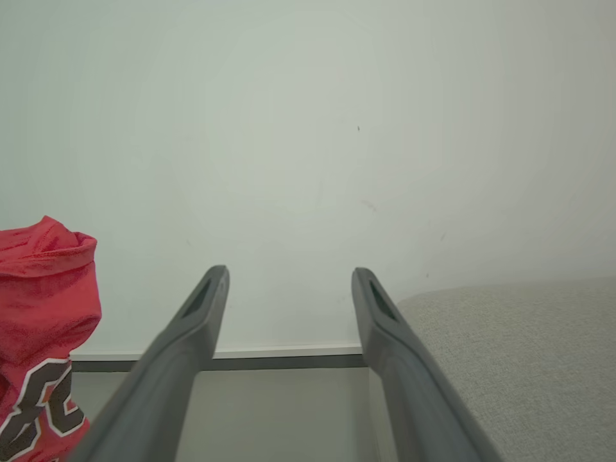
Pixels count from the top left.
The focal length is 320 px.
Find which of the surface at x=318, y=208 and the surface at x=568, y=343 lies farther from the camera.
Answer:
The surface at x=318, y=208
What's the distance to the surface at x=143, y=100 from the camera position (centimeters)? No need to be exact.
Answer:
66 cm
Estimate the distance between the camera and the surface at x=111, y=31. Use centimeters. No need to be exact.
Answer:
62 cm
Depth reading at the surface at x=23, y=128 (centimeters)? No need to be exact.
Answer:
68 cm
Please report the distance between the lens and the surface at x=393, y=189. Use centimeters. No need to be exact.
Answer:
69 cm
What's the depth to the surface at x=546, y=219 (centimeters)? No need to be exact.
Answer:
70 cm
